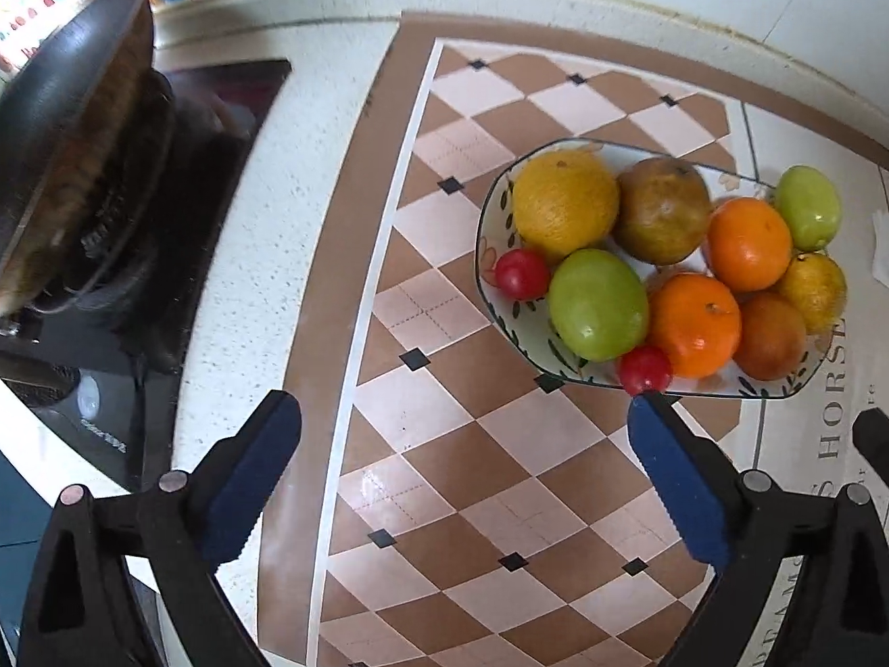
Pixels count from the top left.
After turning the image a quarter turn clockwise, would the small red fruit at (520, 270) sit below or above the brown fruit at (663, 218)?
Above.
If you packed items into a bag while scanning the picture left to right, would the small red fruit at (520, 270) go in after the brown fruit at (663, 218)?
No.
